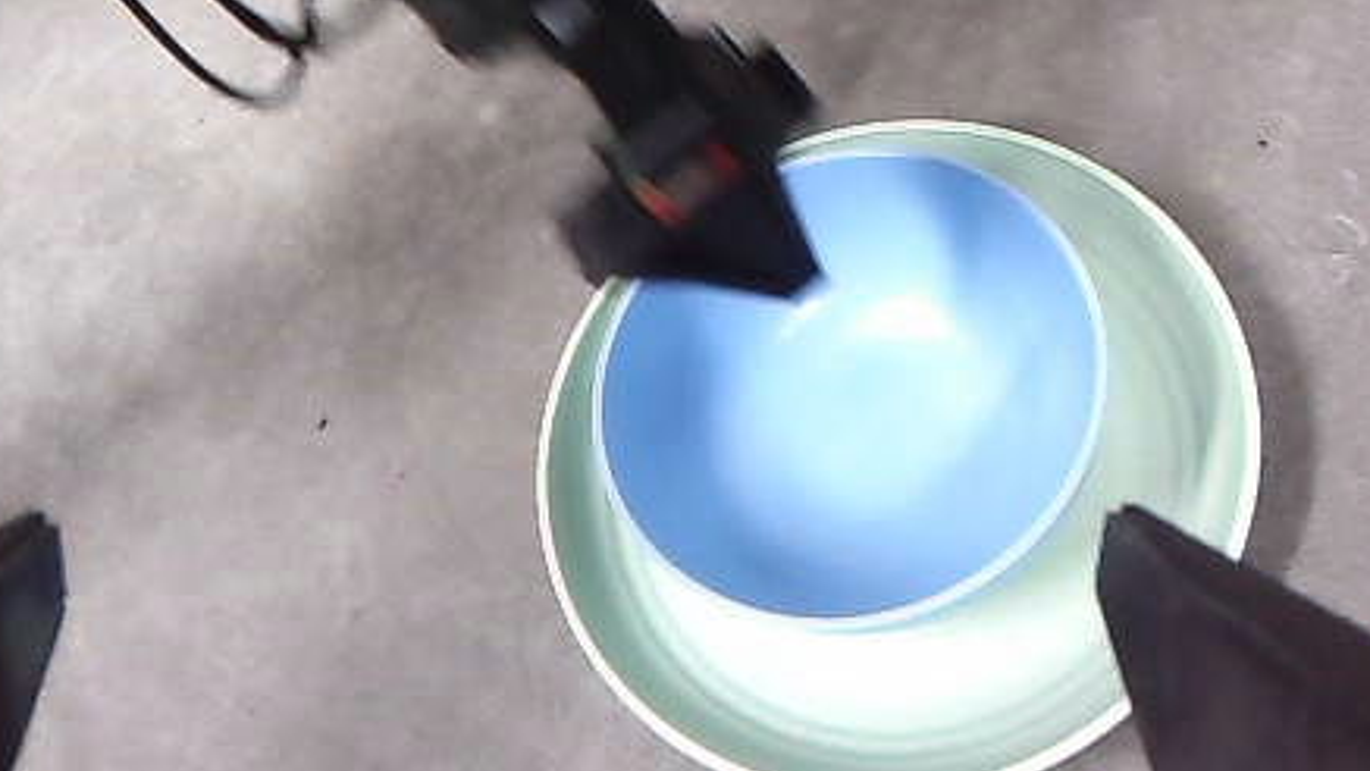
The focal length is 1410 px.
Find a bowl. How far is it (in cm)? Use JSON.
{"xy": [851, 393], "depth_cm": 42.4}
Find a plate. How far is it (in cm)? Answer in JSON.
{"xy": [932, 706], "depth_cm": 37.4}
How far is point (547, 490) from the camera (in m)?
0.43
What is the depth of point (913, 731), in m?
0.37
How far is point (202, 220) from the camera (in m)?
0.59
